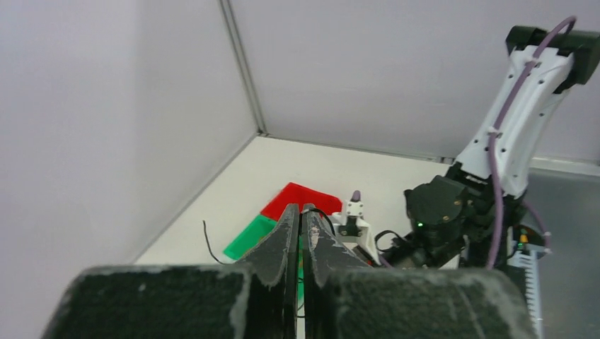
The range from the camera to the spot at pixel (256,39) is 94.8 cm.
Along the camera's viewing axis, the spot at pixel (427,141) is 91.6 cm out.
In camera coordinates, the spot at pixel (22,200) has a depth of 55.6 cm.
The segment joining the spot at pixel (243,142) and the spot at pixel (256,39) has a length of 35.0 cm.
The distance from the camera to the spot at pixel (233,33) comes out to 95.1 cm.
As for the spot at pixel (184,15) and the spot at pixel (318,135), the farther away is the spot at pixel (318,135).
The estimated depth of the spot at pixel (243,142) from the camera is 109.7 cm.
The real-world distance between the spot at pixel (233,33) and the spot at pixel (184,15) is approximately 18.0 cm.
